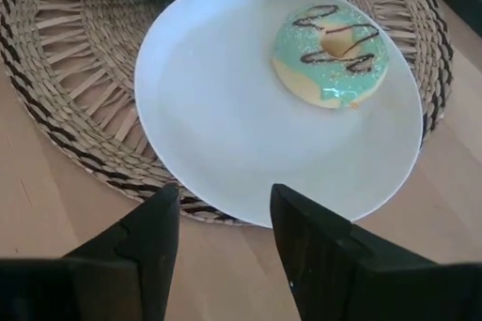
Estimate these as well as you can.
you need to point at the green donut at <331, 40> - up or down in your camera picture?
up
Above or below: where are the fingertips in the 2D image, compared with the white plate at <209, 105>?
below
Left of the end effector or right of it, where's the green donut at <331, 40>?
right
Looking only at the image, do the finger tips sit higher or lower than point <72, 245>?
higher
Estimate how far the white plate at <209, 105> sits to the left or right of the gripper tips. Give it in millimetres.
left by 4 mm
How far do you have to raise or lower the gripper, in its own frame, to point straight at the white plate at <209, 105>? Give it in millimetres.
up by 10 mm
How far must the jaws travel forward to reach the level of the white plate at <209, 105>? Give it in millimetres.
118 mm
